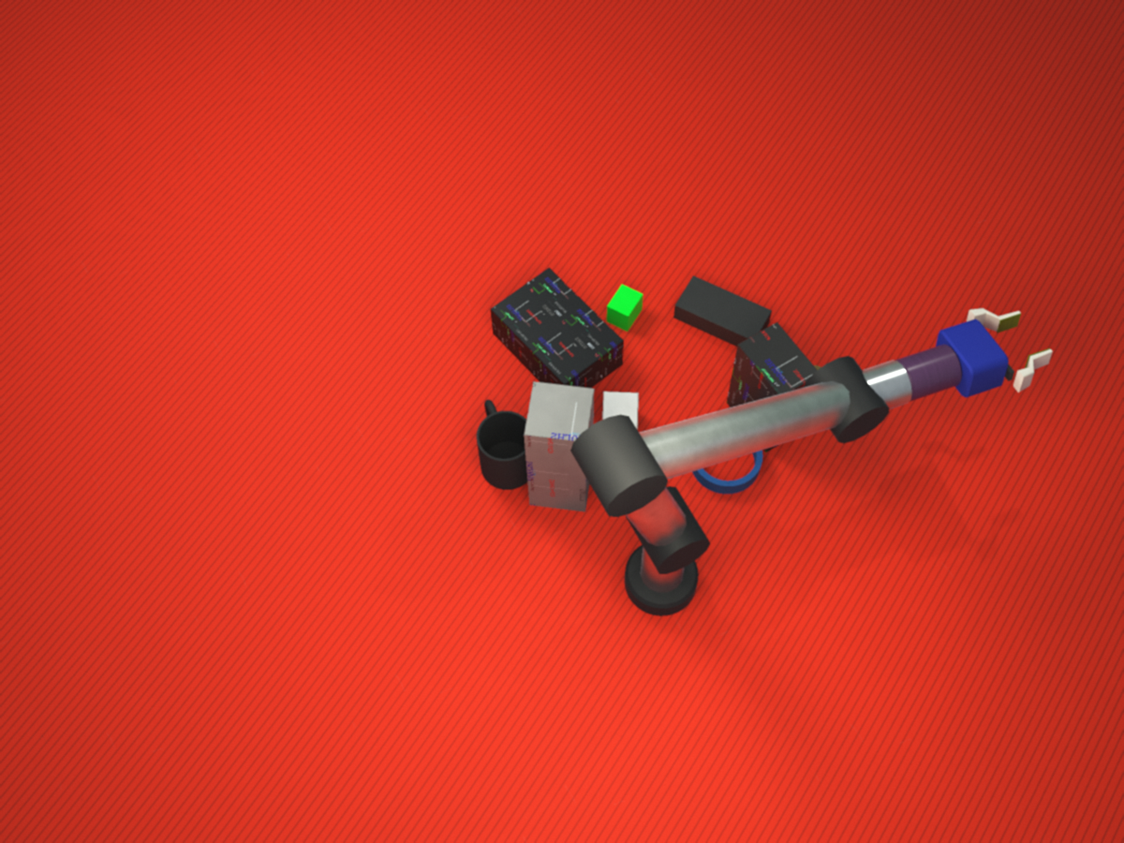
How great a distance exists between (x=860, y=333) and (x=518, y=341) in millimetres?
469

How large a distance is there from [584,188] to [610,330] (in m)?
0.290

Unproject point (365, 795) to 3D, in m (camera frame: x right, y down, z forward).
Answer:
(-0.228, 0.434, 1.602)

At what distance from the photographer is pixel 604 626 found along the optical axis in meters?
1.696

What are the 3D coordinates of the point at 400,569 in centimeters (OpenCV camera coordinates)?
(-20.3, 18.5, 173.4)

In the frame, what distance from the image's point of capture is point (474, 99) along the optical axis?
6.853 ft

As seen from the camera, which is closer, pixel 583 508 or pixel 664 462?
pixel 664 462

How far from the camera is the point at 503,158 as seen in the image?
6.678 feet

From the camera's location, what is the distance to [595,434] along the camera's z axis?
133.7cm

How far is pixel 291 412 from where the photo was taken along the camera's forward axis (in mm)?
1840

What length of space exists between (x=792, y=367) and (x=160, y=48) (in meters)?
1.136

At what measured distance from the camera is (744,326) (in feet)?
6.089

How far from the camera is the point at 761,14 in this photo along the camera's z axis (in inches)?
85.15

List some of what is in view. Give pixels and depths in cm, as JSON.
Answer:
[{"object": "block", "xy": [624, 307], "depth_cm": 186.4}]

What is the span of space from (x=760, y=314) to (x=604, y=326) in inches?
8.52

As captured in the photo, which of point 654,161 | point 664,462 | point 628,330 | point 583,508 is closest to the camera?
point 664,462

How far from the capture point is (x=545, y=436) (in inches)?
62.88
